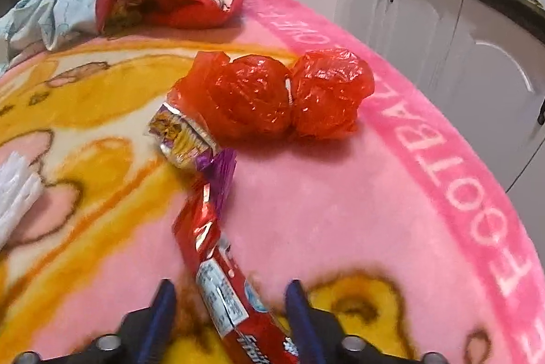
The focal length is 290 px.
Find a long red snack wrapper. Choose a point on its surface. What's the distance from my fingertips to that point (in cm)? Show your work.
Where the fingertips would meet: pixel (233, 296), depth ≈ 12.9 cm
Long red snack wrapper: pixel (265, 356), depth ≈ 9.0 cm
Ahead = object depth - fingertip depth = 9.0 - 12.9 = -3.9 cm
Right of the fingertips ≈ 1.1 cm
Down from the fingertips ≈ 1.1 cm
Total distance = sqrt(ahead^2 + right^2 + down^2) = sqrt((-3.9)^2 + 1.1^2 + 1.1^2) = 4.2 cm
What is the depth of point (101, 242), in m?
0.139
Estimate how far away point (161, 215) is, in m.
0.147
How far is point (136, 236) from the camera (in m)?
0.140
